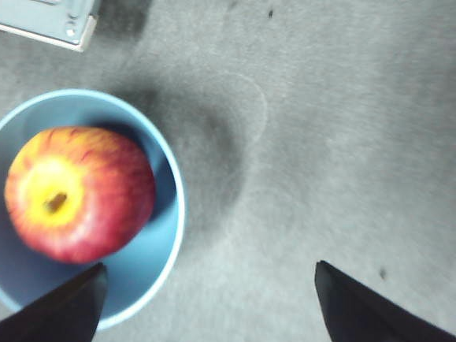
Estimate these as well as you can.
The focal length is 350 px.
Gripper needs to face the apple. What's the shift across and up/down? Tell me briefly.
Jog 6.2 cm left and 1.3 cm up.
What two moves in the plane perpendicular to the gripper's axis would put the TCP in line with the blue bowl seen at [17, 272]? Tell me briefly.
Move the gripper 10.7 cm left and 4.2 cm down.
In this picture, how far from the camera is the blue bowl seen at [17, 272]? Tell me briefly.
It's 19.6 cm away.
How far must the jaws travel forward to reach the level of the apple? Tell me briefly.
About 5.2 cm, forward only.
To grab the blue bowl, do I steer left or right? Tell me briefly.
The blue bowl? left.
